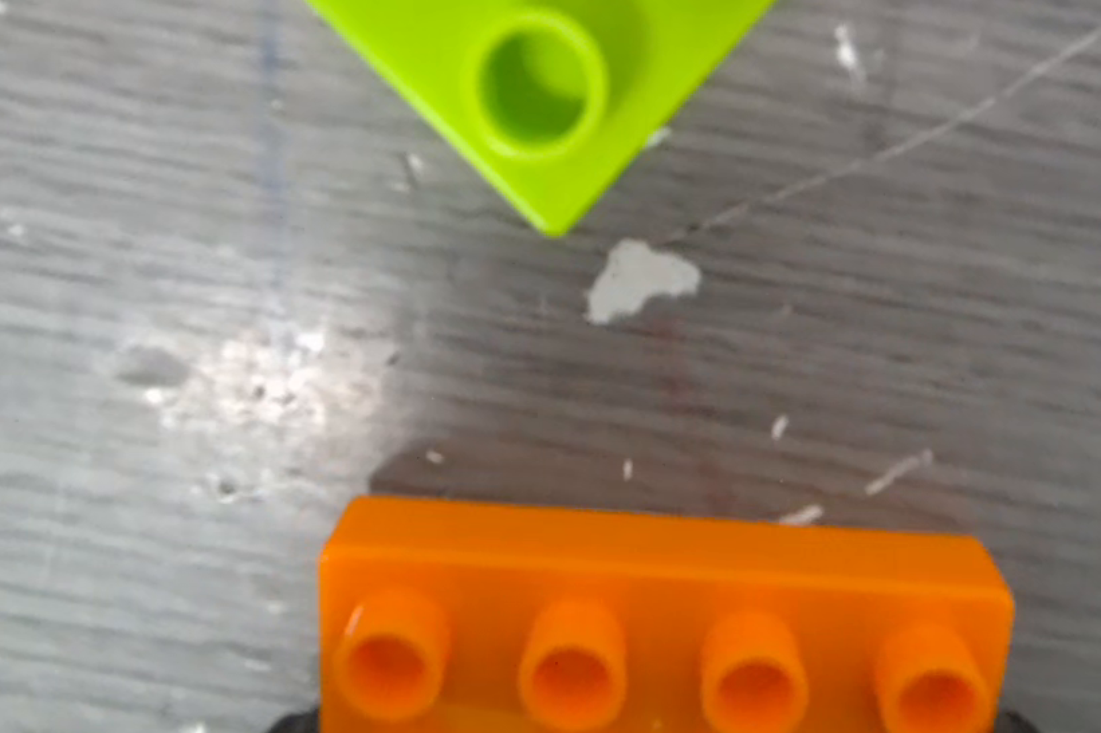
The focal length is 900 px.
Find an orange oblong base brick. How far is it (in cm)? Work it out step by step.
Position in the image: (710, 696)
Edges: (323, 682), (990, 727)
Span in the image = sqrt((990 - 323)**2 + (727 - 682)**2) = 669 px
Actual span ~ 5.8 cm
Distance from the camera = focal length * actual span / span in the image = 900 * 5.8 / 669 = 7.8 cm
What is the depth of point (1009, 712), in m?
0.091
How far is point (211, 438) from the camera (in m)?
0.090
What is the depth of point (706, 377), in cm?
8.6
